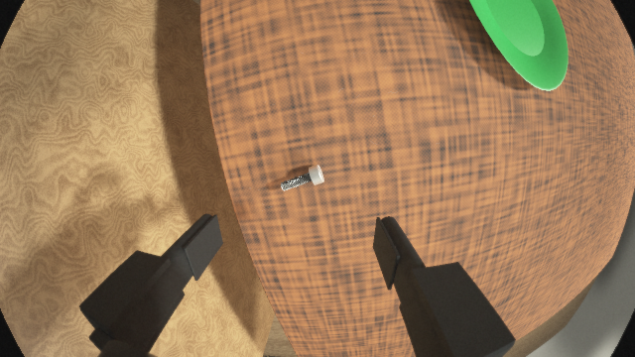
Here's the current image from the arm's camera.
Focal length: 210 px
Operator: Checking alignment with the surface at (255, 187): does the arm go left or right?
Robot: Left.
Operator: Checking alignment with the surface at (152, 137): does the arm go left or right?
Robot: Left.
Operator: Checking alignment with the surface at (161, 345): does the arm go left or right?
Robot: Left.
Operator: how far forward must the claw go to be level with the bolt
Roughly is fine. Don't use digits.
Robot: Seven centimetres.
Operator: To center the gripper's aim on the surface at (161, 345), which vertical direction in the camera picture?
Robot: Down.
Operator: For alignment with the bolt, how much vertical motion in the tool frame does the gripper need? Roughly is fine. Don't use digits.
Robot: Up by one centimetre.
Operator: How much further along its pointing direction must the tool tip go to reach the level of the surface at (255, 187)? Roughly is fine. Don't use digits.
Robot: Eight centimetres.
